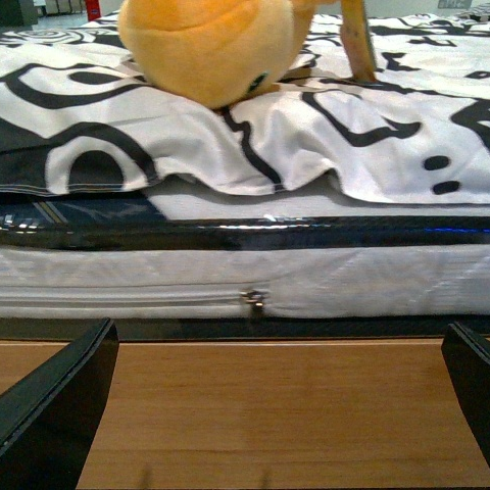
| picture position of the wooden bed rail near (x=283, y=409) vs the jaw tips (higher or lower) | lower |
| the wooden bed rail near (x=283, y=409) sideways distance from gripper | 0.02 metres to the right |
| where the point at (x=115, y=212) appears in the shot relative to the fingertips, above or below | above |
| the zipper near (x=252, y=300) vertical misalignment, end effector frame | 0.08 metres down |
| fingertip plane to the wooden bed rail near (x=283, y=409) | 0.11 metres |
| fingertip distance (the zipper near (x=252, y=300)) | 0.14 metres |
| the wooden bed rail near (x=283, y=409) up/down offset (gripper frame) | 0.16 metres down |
